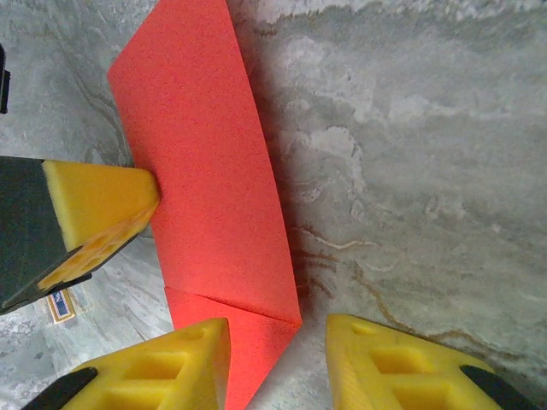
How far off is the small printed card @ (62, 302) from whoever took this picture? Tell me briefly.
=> It's about 34.5 centimeters away.
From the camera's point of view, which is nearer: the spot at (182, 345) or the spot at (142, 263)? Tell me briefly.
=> The spot at (182, 345), I think.
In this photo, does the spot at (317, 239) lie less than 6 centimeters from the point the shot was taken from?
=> no
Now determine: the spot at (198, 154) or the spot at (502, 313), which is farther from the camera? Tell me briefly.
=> The spot at (198, 154) lies farther out.
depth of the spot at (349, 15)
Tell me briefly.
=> About 7.1 centimeters from the camera.
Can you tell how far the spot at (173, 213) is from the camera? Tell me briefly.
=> 14.0 centimeters.
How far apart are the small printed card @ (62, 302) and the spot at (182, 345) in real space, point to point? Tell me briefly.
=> Around 34.5 centimeters.
